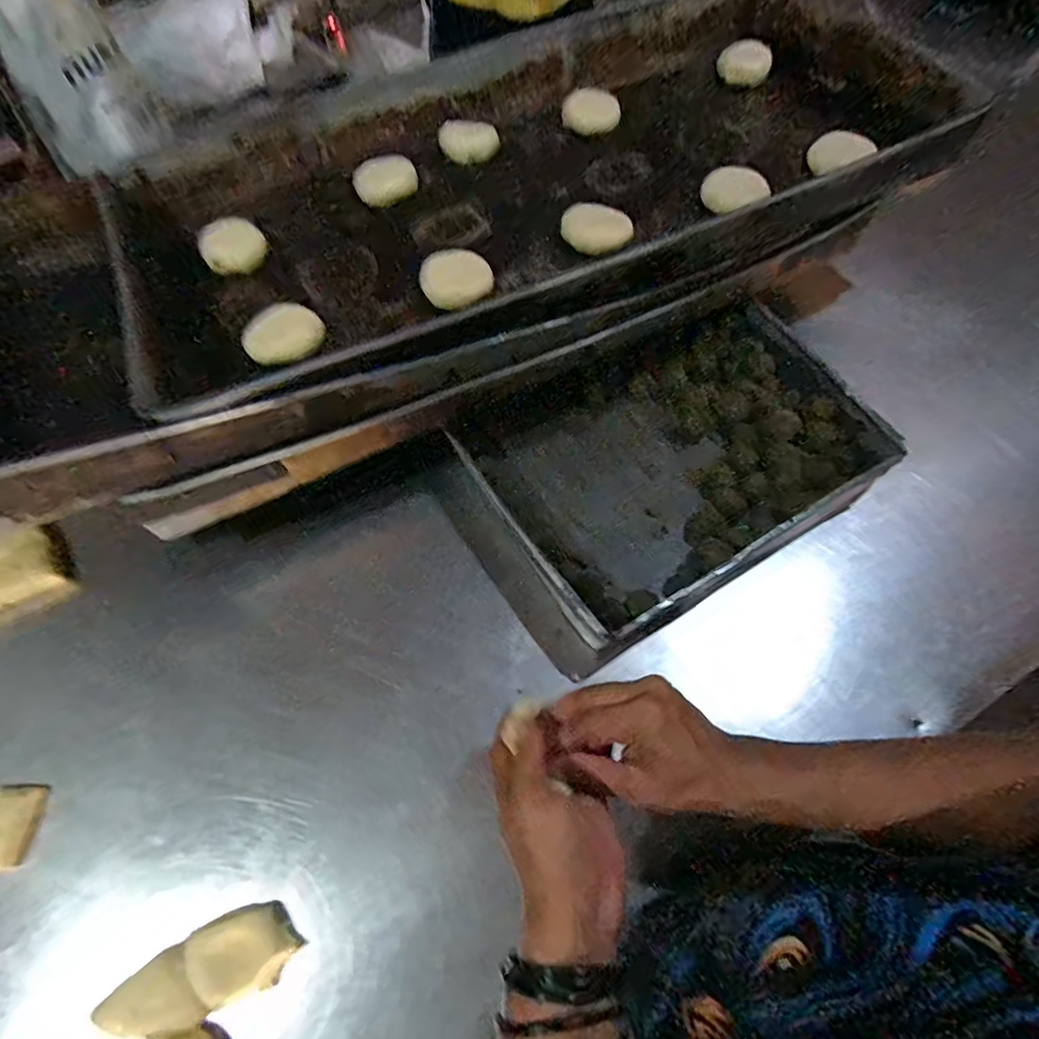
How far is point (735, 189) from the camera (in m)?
0.562
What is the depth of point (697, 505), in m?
0.538
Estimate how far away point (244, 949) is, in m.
0.405
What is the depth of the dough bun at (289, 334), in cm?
51.9
